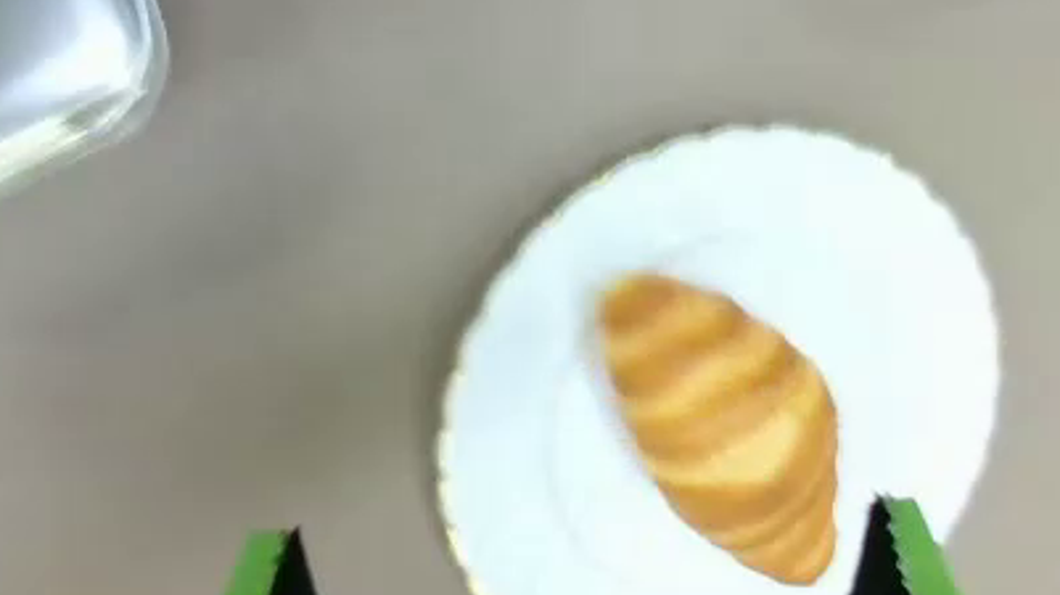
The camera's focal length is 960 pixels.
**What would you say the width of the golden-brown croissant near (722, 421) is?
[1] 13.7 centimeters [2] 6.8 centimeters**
2

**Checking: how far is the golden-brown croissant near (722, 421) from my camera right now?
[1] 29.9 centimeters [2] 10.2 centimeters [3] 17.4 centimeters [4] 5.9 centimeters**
1

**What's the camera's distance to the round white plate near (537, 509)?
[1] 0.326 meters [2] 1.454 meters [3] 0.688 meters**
1

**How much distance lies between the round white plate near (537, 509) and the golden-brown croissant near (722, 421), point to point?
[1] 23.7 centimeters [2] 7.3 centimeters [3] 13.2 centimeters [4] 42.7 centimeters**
2

